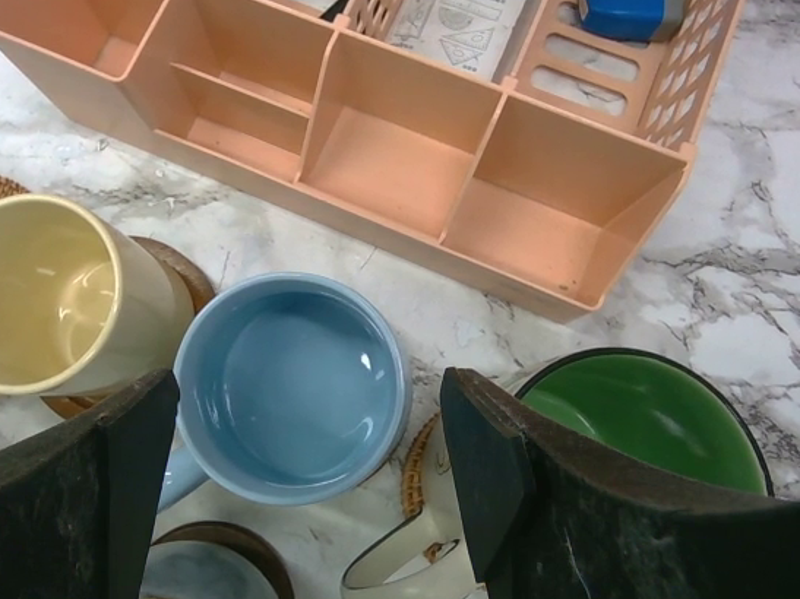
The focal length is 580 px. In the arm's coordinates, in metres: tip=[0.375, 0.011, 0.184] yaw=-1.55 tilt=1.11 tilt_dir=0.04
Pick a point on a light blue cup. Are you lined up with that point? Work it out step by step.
Light blue cup: at (294, 377)
Going straight down, the gripper lands at: (331, 409)
Gap right in the picture ≈ -0.019 m
Gap up in the picture ≈ 0.017 m
Picture right, in the arm's axes = (cos(yaw), sin(yaw)) = (cos(-1.55), sin(-1.55)) = (0.021, -1.000)
Picture up, in the arm's axes = (-sin(yaw), cos(yaw)) = (1.000, 0.021)
Move = gap right * picture right + gap up * picture up = -0.019 * (0.021, -1.000) + 0.017 * (1.000, 0.021) = (0.017, 0.019) m
Goal = tip + move = (0.375, 0.011) + (0.017, 0.019) = (0.392, 0.030) m
Distance to move = sqrt(0.017^2 + 0.019^2) = 0.025 m
Lined up (within 0.02 m)? 0.025 >= 0.02, so no
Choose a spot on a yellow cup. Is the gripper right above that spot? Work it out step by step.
Yellow cup: at (47, 304)
Going straight down, the gripper lands at: (331, 409)
Gap right in the picture ≈ -0.146 m
Gap up in the picture ≈ 0.055 m
Picture right, in the arm's axes = (cos(yaw), sin(yaw)) = (cos(-1.55), sin(-1.55)) = (0.021, -1.000)
Picture up, in the arm's axes = (-sin(yaw), cos(yaw)) = (1.000, 0.021)
Move = gap right * picture right + gap up * picture up = -0.146 * (0.021, -1.000) + 0.055 * (1.000, 0.021) = (0.052, 0.147) m
Goal = tip + move = (0.375, 0.011) + (0.052, 0.147) = (0.427, 0.158) m
Distance to move = sqrt(0.052^2 + 0.147^2) = 0.156 m
Lined up (within 0.02 m)? 0.156 >= 0.02, so no
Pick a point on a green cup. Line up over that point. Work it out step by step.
Green cup: at (635, 401)
Going straight down, the gripper lands at: (331, 409)
Gap right in the picture ≈ 0.128 m
Gap up in the picture ≈ -0.002 m
Picture right, in the arm's axes = (cos(yaw), sin(yaw)) = (cos(-1.55), sin(-1.55)) = (0.021, -1.000)
Picture up, in the arm's axes = (-sin(yaw), cos(yaw)) = (1.000, 0.021)
Move = gap right * picture right + gap up * picture up = 0.128 * (0.021, -1.000) + (-0.002) * (1.000, 0.021) = (0.001, -0.128) m
Goal = tip + move = (0.375, 0.011) + (0.001, -0.128) = (0.376, -0.117) m
Distance to move = sqrt(0.001^2 + (-0.128)^2) = 0.128 m
Lined up already (within 0.02 m)? 0.128 >= 0.02, so no
